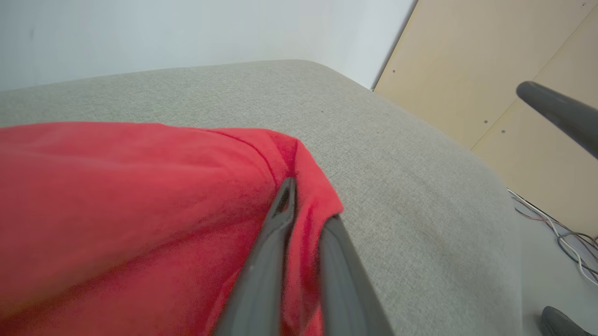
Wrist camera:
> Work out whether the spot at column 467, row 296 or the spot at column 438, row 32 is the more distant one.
The spot at column 438, row 32.
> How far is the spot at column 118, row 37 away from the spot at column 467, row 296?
20.5 inches.
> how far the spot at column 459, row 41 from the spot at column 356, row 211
29.6 inches.
